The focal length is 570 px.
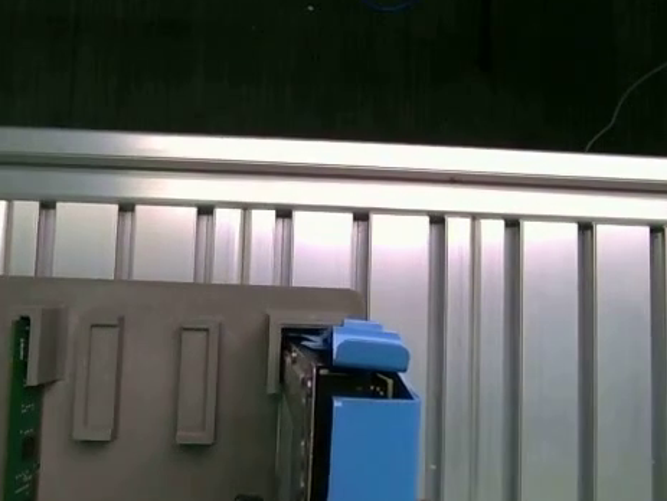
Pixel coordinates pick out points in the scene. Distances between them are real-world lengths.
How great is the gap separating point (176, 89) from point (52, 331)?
0.92m

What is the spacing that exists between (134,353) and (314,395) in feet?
0.53

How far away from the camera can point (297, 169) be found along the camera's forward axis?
0.955ft

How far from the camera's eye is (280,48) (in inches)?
43.89

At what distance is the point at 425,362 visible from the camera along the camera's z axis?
0.947ft

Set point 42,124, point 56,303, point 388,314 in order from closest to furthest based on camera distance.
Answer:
1. point 56,303
2. point 388,314
3. point 42,124

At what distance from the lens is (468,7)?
1.17 m

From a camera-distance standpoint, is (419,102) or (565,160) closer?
(565,160)

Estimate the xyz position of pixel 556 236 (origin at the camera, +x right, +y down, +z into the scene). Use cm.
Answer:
(11.6, -0.7, 30.4)

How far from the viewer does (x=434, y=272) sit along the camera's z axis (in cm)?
29.6

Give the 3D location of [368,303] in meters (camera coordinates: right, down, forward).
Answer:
(0.017, 0.027, 0.289)

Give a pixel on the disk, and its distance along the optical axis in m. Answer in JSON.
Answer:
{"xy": [363, 448], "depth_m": 0.125}

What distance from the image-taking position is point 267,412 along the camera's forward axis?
0.27m

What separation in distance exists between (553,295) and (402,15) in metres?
0.98

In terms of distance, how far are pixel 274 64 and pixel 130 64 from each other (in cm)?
27.6

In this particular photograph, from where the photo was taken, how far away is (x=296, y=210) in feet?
0.95

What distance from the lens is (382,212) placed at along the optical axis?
295 millimetres

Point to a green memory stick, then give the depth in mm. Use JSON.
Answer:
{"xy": [18, 457], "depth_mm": 235}

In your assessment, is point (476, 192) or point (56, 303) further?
point (476, 192)
